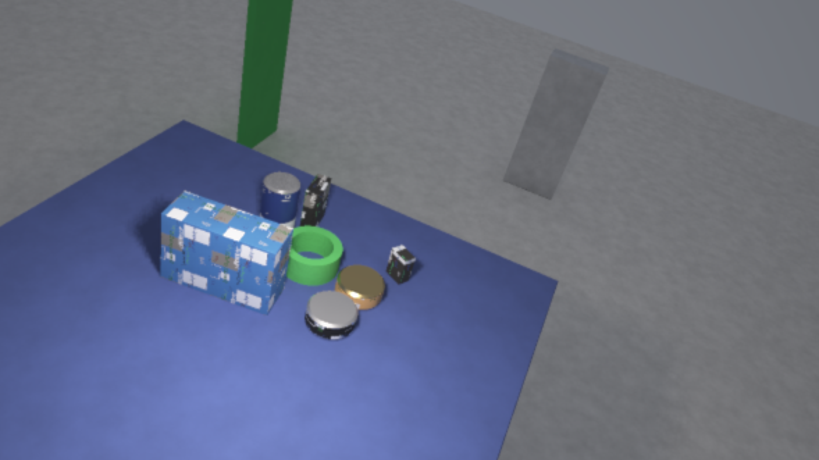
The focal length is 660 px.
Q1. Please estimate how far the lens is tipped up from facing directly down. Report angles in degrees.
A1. 54

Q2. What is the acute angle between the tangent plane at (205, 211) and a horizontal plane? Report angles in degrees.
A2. 0

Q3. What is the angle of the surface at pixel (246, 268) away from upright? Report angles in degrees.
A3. 0

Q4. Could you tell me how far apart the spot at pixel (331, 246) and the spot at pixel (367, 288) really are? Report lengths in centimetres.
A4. 12

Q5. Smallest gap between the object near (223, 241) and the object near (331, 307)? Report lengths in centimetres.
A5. 5

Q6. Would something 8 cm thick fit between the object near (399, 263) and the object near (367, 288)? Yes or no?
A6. no

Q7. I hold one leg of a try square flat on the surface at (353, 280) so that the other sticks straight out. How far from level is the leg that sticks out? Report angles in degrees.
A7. 90

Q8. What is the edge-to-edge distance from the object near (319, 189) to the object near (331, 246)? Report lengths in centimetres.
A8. 4

